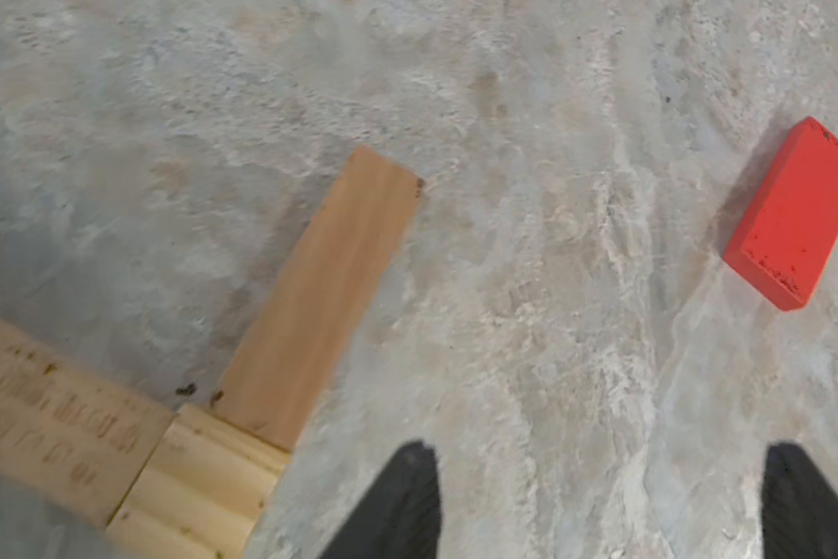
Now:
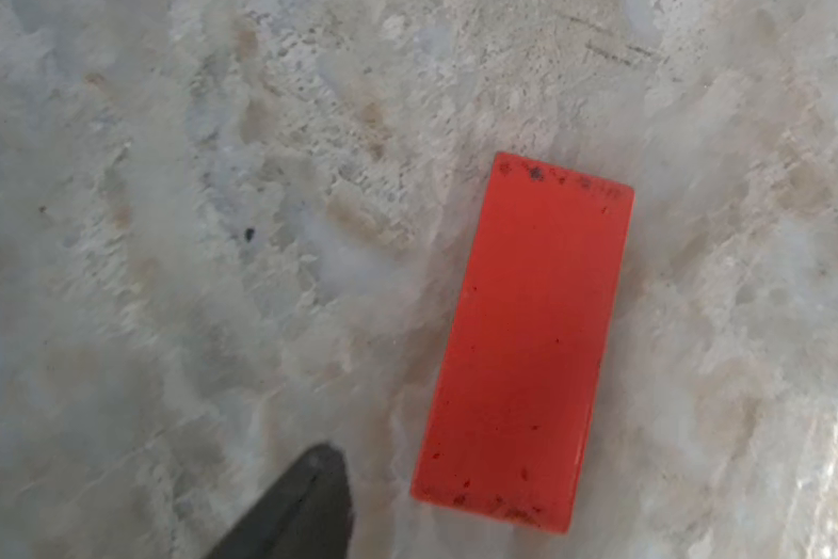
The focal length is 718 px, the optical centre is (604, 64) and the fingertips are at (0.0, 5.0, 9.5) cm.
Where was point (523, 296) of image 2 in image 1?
[809, 187]
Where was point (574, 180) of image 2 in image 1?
out of view
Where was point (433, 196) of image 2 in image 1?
[756, 128]
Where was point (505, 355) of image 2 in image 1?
[795, 209]
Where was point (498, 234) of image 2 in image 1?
[801, 151]
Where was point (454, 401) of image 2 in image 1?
[768, 217]
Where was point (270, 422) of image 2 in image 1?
[657, 193]
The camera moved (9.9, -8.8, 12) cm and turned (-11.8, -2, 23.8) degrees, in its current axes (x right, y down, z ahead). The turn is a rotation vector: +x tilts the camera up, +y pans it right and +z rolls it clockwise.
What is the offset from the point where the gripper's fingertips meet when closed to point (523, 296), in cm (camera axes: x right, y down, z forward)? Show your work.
In image 1: (809, 187)
Lens distortion: small
Without the rotation = (809, 187) rotated by (11.8, 2, -23.8) degrees = (838, -56)
Parallax in y = -56 - 296 = -352 px
Pixels from centre = -56 - 64 = -120 px
Depth = (focal length * move down - pixels from centre * move ahead) / parallax = (718 * (-8.8) - (-120) * 12) / (-352) = (-6318.4 - (-1440)) / (-352) = -4878.4 / (-352) = 13.9 cm
Right of the camera ≈ -1.6 cm
Down from the camera ≈ 4.2 cm
Offset = (right, down, depth) - fingertips = (-1.6, 4.2, 13.9) - (0.0, 5.0, 9.5) = (-1.6, -0.8, 4.4) cm
Between the fingers? no
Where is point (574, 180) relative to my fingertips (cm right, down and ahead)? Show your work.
In image 1: out of view, so can't triangulate
Estimated depth ≈ 14.6 cm
Right of the camera ≈ -0.6 cm
Down from the camera ≈ 2.2 cm
Offset = (right, down, depth) - fingertips = (-0.6, 2.2, 14.6) - (0.0, 5.0, 9.5) = (-0.6, -2.8, 5.1) cm
Between the fingers? no
